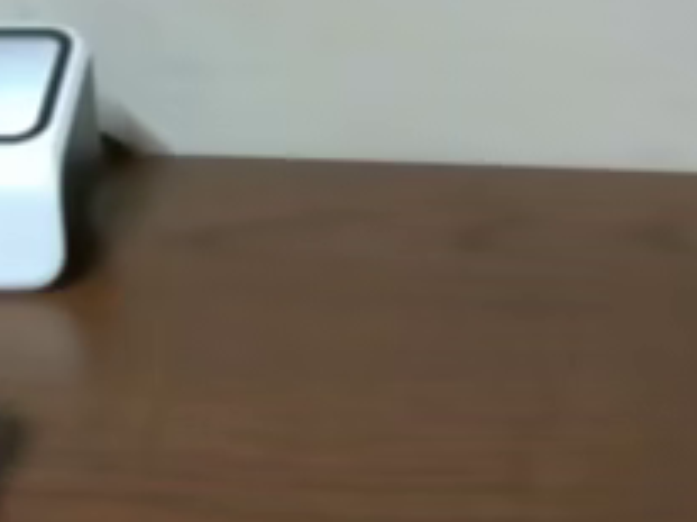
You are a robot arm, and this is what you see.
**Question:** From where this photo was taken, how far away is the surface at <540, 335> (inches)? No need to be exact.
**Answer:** Looks like 18 in.

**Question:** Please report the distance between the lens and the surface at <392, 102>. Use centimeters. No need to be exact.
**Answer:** Estimated at 60 cm.

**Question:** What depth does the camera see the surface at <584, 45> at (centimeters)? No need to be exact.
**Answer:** It's 57 cm away.

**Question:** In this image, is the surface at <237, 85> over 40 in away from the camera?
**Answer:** No

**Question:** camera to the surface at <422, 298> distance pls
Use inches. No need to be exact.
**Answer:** Roughly 19 in.

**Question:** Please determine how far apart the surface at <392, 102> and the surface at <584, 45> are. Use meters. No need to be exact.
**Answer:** Best guess: 0.11 m.

